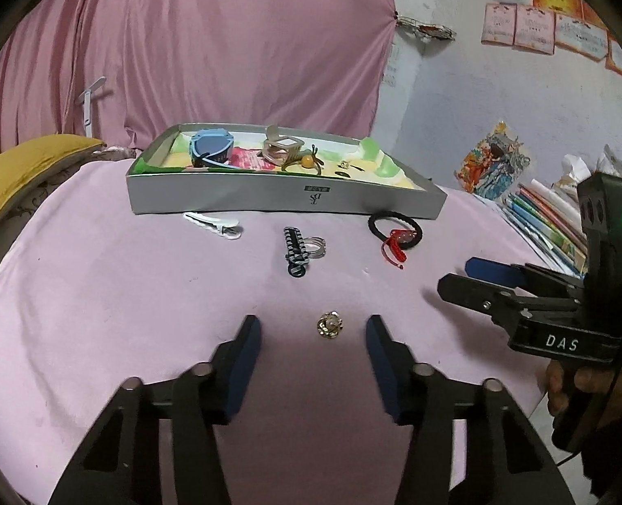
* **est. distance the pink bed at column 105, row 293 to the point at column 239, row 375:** 10.8 cm
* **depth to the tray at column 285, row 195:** 21.2 cm
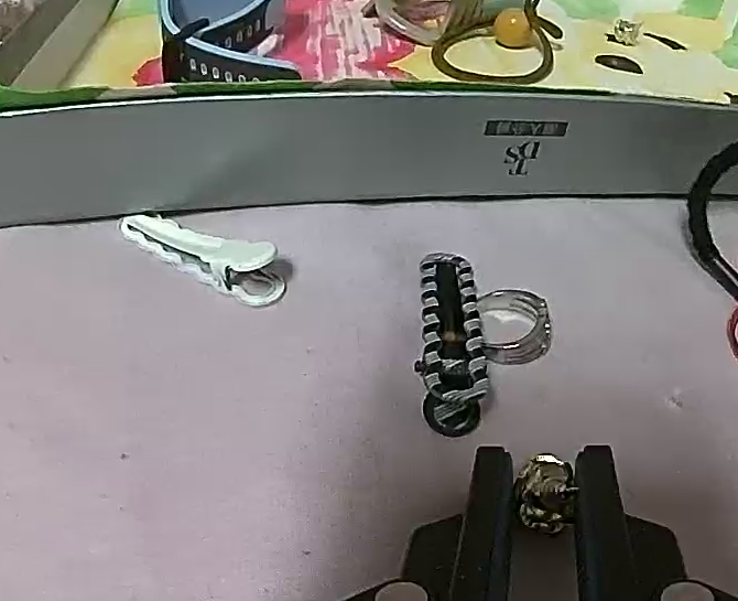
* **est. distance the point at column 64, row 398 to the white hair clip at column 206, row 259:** 5.2 cm
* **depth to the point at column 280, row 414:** 14.2 cm
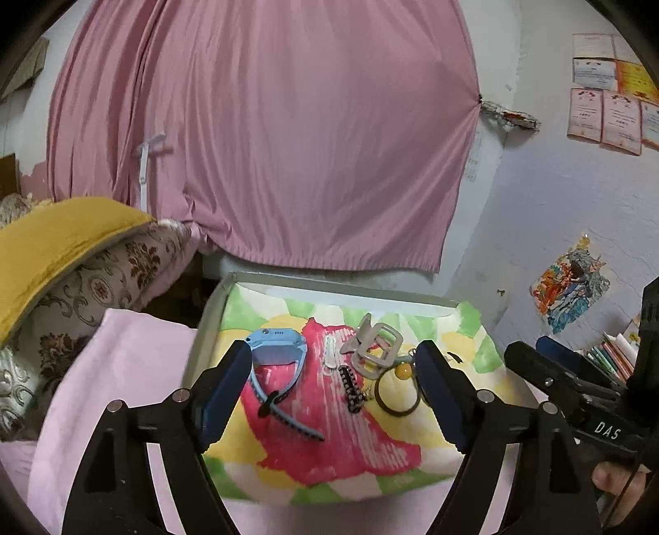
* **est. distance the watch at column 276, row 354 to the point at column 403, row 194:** 108.0 cm
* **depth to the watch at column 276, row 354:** 21.0 cm
